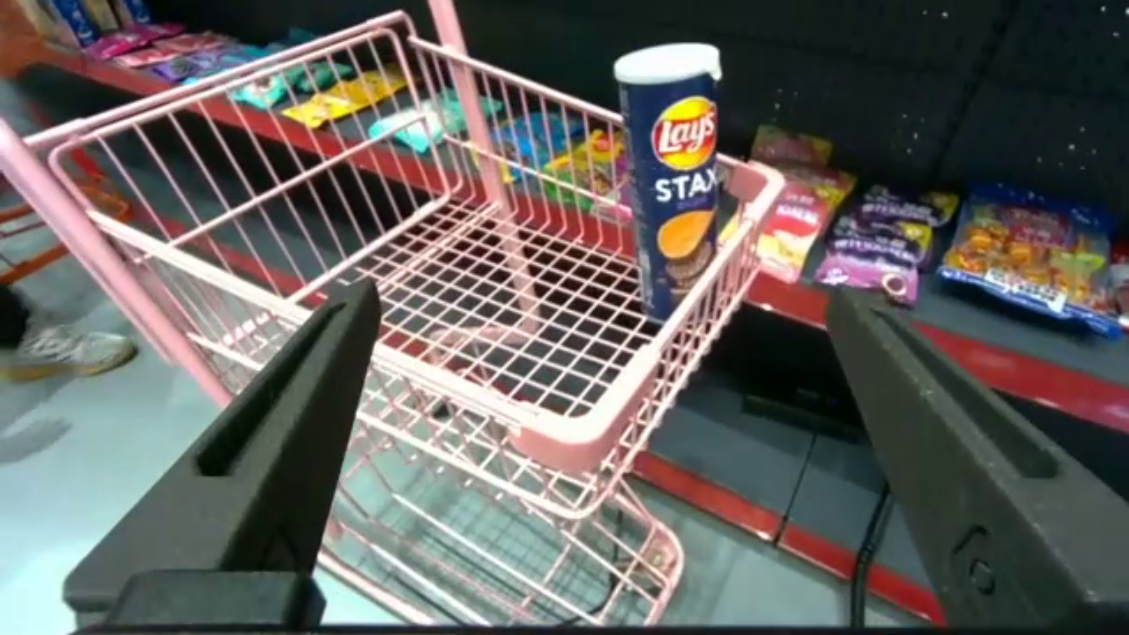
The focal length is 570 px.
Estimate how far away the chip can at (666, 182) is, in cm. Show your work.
True span: about 6.1 cm
Edge pixels: (630, 187), (716, 177)
Span in the image = sqrt((716 - 630)^2 + (187 - 177)^2) = 87 px
Depth = focal length * true span / span in the image = 570 * 6.1 / 87 = 40.0 cm
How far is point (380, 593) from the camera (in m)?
0.894
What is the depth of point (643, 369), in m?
0.305
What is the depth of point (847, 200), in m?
0.802
